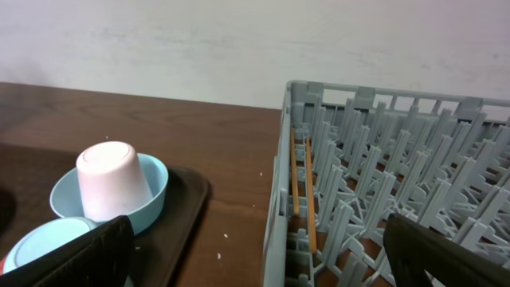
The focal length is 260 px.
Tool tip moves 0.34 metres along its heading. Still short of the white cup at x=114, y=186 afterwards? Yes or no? No.
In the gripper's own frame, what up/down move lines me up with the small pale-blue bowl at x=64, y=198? 98 millimetres down.
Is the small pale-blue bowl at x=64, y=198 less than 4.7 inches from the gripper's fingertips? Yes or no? No.
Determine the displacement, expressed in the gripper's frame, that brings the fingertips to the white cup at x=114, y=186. 137 millimetres left, 73 millimetres down, 139 millimetres forward.
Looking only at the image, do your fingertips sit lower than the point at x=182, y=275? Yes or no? No.
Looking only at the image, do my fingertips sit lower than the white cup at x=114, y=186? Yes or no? Yes.
